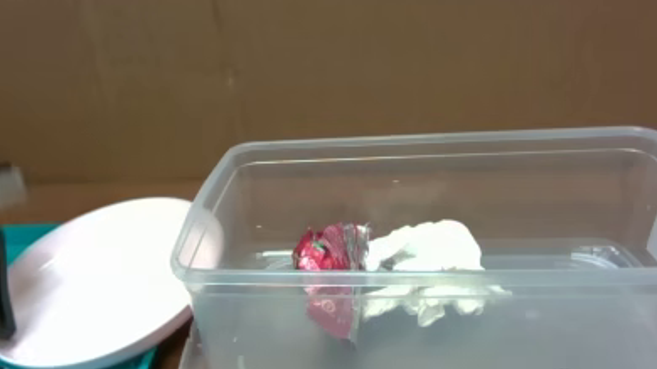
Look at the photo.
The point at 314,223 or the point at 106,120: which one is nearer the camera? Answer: That's the point at 314,223.
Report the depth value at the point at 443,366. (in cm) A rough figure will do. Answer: 30 cm, roughly.
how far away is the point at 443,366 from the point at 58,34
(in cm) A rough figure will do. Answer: Somewhere around 53 cm.
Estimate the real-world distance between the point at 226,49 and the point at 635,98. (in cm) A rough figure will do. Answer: Straight line: 42 cm.
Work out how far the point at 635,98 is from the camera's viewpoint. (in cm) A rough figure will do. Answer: It's about 58 cm away.
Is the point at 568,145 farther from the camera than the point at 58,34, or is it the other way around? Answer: The point at 58,34 sits farther back.
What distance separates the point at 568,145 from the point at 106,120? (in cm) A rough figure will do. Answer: Somewhere around 48 cm.
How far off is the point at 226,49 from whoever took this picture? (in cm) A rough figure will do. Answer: Roughly 58 cm from the viewpoint.
